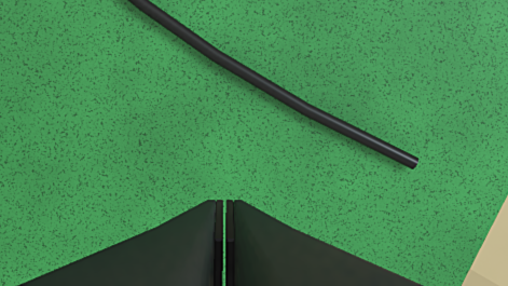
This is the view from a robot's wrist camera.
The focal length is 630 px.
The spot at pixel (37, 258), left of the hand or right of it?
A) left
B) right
A
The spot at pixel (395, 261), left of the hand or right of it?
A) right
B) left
A
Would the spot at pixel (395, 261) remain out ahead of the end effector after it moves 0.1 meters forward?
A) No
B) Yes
B
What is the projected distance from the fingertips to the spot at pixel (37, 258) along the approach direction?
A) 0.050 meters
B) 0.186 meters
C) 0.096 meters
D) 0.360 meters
B
